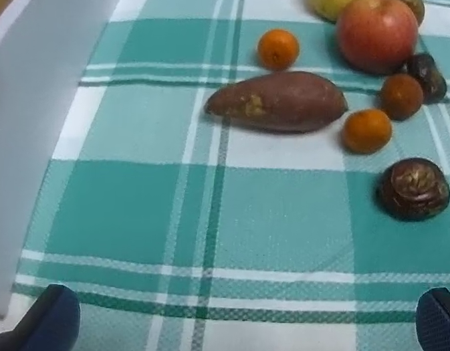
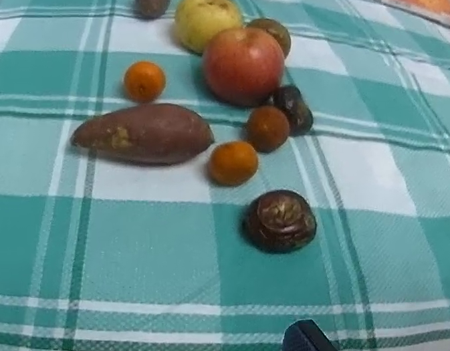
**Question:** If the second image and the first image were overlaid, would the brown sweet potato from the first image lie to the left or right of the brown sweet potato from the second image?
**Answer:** right

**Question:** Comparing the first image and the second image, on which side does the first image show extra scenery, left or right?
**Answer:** left

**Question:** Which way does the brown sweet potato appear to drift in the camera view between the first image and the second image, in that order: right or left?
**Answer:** left

